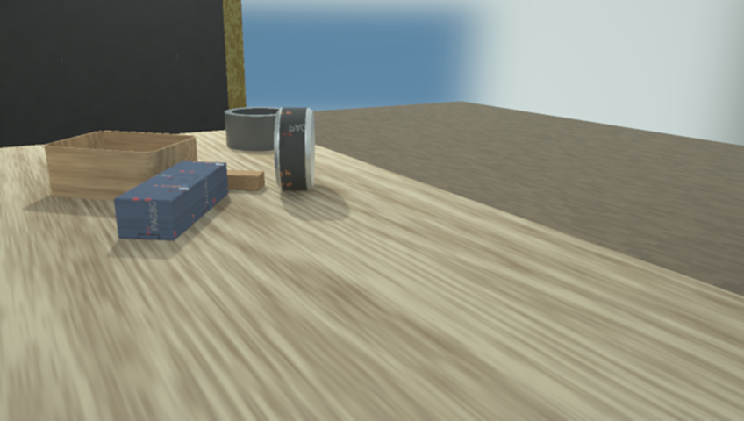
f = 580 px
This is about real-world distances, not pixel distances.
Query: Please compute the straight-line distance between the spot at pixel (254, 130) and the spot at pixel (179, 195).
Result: 33.8 centimeters
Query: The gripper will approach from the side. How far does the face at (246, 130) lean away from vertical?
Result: 0 deg
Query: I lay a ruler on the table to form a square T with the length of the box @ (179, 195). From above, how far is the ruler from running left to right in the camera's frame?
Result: 4 deg
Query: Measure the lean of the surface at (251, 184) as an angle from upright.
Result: 0 deg
